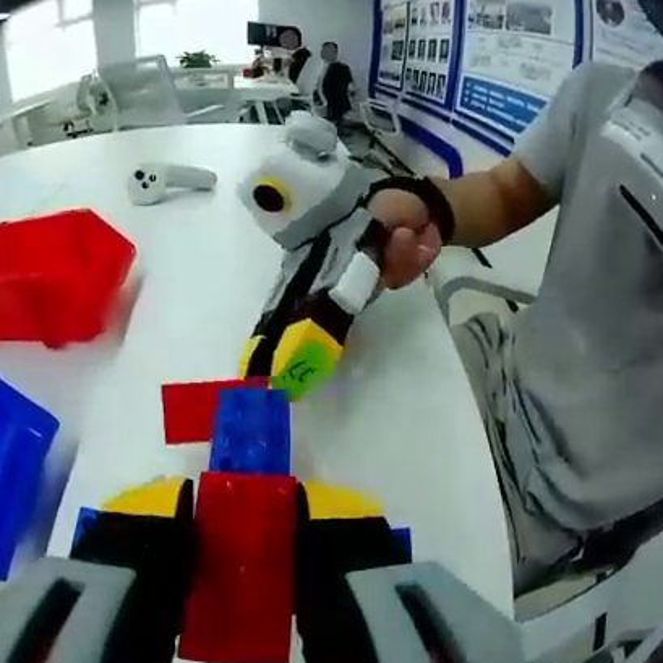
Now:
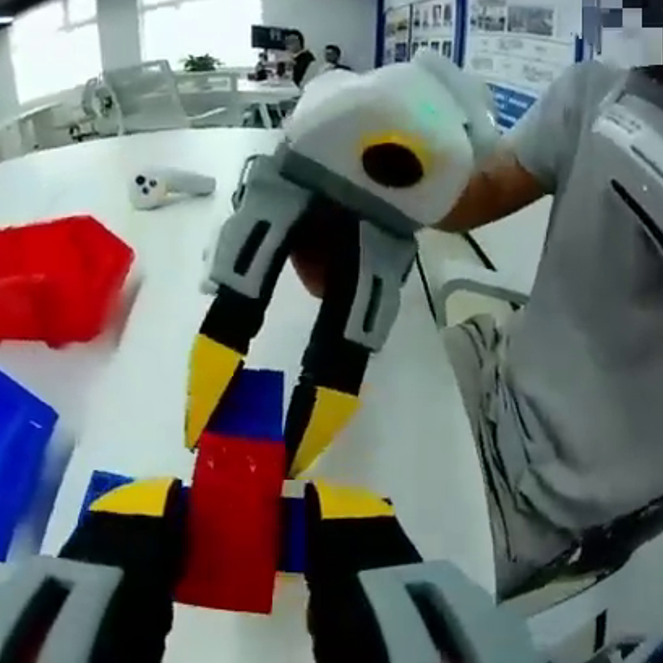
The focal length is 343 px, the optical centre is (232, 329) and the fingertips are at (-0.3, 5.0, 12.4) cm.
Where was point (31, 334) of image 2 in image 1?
[28, 335]
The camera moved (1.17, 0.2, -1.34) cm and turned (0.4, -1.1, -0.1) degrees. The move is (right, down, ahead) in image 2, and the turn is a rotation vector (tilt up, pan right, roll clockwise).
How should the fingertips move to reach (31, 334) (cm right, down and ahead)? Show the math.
Match in image 1: (28, 335)
Lens distortion: too large to triangulate
Depth ≈ 28.6 cm
Right of the camera ≈ -19.2 cm
Down from the camera ≈ 0.5 cm
From the fingertips = (right, down, depth) - fingertips = (-19.2, 0.5, 28.6) - (-0.3, 5.0, 12.4) = (-18.9, -4.5, 16.2) cm
Would the fingertips close on that exact spot? no
